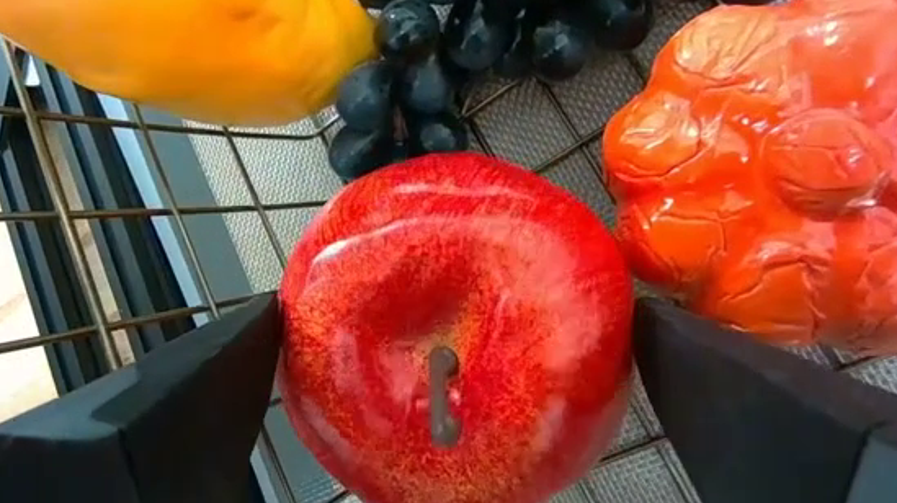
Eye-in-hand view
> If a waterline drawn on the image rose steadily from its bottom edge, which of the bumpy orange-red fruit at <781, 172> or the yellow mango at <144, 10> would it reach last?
the yellow mango
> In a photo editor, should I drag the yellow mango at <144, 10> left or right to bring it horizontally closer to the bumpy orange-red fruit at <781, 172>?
right
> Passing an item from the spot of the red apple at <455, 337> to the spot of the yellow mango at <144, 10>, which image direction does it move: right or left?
left
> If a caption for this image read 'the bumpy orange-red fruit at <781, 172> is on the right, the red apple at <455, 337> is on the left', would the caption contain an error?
no
